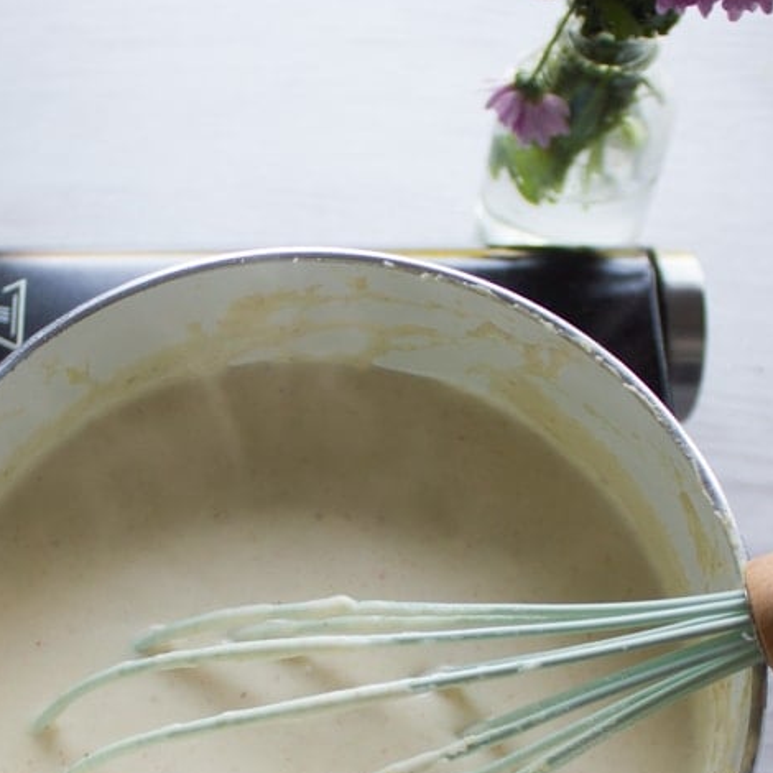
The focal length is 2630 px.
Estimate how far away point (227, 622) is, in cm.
59.4
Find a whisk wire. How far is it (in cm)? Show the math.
Location: (369, 689)
Endpoints: (33, 724), (749, 620)
Size in pixels = sqrt((749 - 33)**2 + (724 - 620)**2) = 724 px
Actual size ~ 14.7 cm
Depth = focal length * actual size / size in pixels = 2630 * 14.7 / 724 = 53.4 cm
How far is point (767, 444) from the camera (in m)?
0.705
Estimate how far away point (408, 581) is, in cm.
61.2
